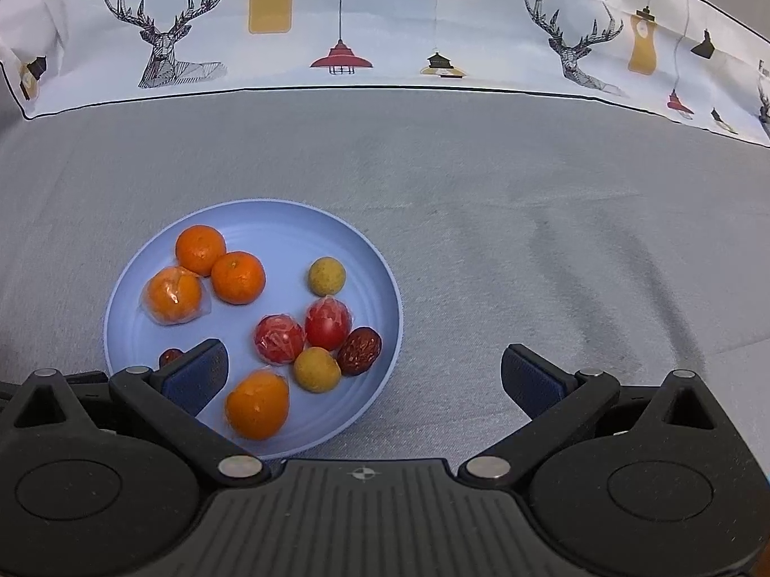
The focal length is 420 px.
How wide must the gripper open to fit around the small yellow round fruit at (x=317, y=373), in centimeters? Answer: 2.8 centimeters.
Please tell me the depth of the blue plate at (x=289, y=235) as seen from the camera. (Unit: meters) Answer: 0.317 meters.
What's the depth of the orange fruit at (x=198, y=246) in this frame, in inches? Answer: 11.0 inches.
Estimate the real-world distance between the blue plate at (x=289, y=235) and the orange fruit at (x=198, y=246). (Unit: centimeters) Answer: 7.0 centimeters.
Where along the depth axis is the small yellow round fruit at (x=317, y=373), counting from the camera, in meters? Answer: 0.236 meters.
